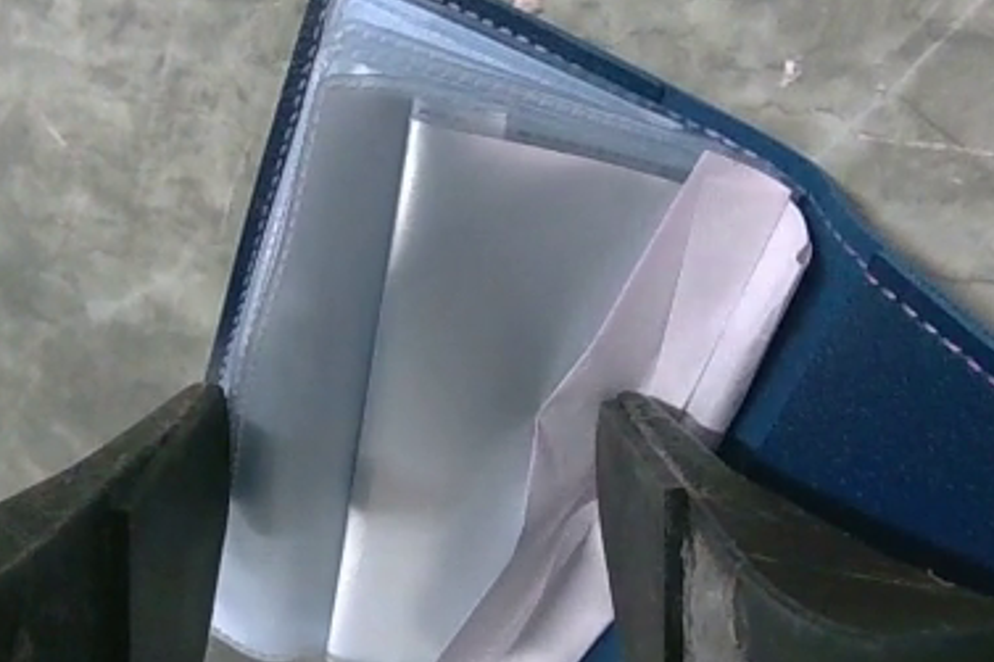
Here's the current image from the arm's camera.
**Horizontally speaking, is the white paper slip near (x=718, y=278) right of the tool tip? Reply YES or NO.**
YES.

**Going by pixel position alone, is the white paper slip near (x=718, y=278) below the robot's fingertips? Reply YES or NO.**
NO.

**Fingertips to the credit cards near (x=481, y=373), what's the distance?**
Close to 1.2 cm.

